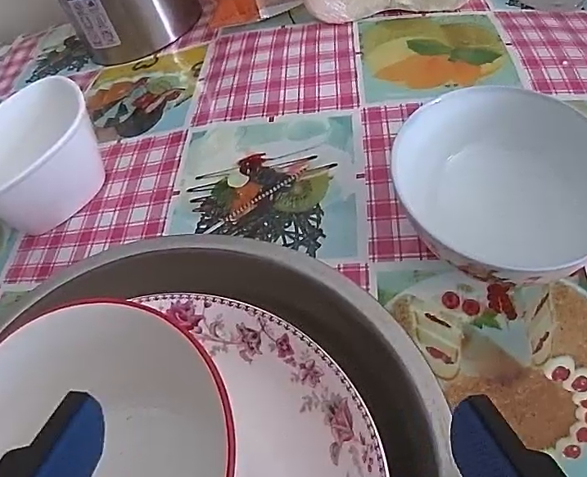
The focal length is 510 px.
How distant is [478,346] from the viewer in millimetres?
223

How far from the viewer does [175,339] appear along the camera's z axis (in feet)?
0.501

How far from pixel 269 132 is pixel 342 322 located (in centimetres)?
18.6

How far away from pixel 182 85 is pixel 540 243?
0.302m

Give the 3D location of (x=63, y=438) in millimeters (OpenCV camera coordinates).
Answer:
(-45, 39, 85)

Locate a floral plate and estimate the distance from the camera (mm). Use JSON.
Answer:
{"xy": [330, 419], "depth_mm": 176}

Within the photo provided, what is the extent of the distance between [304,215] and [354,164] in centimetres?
4.8

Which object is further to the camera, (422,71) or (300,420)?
(422,71)

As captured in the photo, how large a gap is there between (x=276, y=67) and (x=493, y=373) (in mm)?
275

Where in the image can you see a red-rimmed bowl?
[133, 419]

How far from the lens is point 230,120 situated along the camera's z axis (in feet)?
1.151

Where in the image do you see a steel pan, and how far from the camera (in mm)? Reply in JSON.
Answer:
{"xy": [264, 267], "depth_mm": 209}

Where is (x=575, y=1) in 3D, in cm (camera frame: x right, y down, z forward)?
(25.1, -21.3, 36.1)

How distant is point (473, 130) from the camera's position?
25.0 centimetres

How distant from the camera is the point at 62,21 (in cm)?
58.0

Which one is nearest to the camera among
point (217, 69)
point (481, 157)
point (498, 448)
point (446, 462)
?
point (498, 448)

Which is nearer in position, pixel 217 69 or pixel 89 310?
pixel 89 310

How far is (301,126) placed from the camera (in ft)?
1.097

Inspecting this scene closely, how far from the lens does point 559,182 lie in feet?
0.744

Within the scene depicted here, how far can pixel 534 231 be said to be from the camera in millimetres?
220

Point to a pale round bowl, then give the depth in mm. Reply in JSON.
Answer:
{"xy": [510, 182], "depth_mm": 238}
